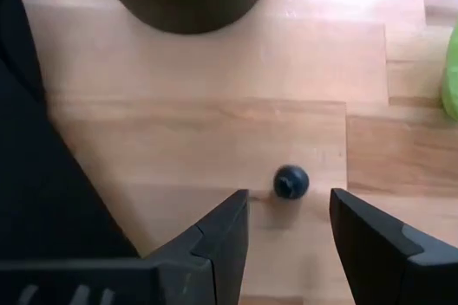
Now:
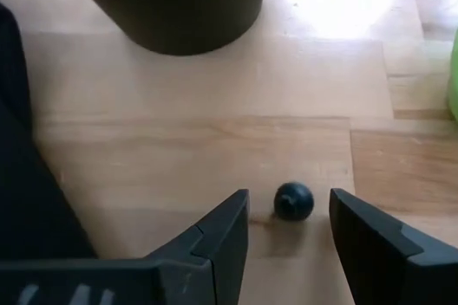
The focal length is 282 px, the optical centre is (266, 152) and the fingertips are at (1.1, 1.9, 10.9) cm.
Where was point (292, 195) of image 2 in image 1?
[289, 178]
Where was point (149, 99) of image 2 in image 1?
[156, 78]
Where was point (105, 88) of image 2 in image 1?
[112, 67]
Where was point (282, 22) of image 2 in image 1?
[287, 0]
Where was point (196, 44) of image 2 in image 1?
[199, 24]
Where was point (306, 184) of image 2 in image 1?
[303, 166]
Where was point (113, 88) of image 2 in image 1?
[120, 67]
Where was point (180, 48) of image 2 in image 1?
[184, 27]
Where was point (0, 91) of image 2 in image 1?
[16, 71]
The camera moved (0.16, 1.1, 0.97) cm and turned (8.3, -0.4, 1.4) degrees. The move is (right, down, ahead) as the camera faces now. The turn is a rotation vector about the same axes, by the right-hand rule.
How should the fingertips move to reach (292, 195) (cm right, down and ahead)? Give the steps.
Same point in image 1: (289, 178)
Lens distortion: small
Corrected for the turn = (289, 178) rotated by (-8.3, 0.4, -1.4) degrees = (293, 219)
Parallax in y = 219 - 195 = 24 px
Pixels from centre = 219 - 152 = 67 px
Depth = (focal length × move down - pixels from centre × move ahead) / parallax = (282 × 1.1 - 67 × 0.97) / 24 = (310.2 - 64.99) / 24 = 245.21 / 24 = 10.2 cm
Right of the camera = (x - centre x) × depth / focal length = (292 - 266) × 10.2 / 282 = 0.9 cm
Down from the camera = (y - centre y) × depth / focal length = (195 - 152) × 10.2 / 282 = 1.6 cm
Offset = (right, down, depth) - fingertips = (0.9, 1.6, 10.2) - (1.1, 1.9, 10.9) = (-0.2, -0.3, -0.7) cm
Is that point where the fingertips would close? yes
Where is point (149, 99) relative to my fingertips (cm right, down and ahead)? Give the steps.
Same point in image 1: (156, 78)
Lens distortion: small
Corrected for the turn = (156, 78) rotated by (-8.3, 0.4, -1.4) degrees = (160, 123)
Parallax in y = 123 - 99 = 24 px
Pixels from centre = 123 - 152 = -29 px
Depth = (focal length × move down - pixels from centre × move ahead) / parallax = (282 × 1.1 - (-29) × 0.97) / 24 = (310.2 - (-28.13)) / 24 = 338.33 / 24 = 14.1 cm
Right of the camera = (x - centre x) × depth / focal length = (149 - 266) × 14.1 / 282 = -5.9 cm
Down from the camera = (y - centre y) × depth / focal length = (99 - 152) × 14.1 / 282 = -2.6 cm
Offset = (right, down, depth) - fingertips = (-5.9, -2.6, 14.1) - (1.1, 1.9, 10.9) = (-7.0, -4.5, 3.2) cm
Is that point where the fingertips would close? no
